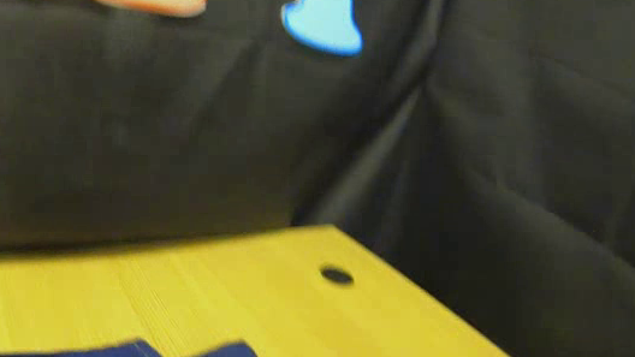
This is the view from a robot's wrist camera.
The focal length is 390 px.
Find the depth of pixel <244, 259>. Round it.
roughly 49 centimetres

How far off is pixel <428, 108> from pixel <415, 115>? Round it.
roughly 4 centimetres

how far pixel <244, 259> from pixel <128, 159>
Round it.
roughly 21 centimetres

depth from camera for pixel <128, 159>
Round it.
roughly 38 centimetres

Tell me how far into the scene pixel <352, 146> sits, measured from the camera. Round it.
roughly 63 centimetres

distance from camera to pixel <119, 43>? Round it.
roughly 32 centimetres

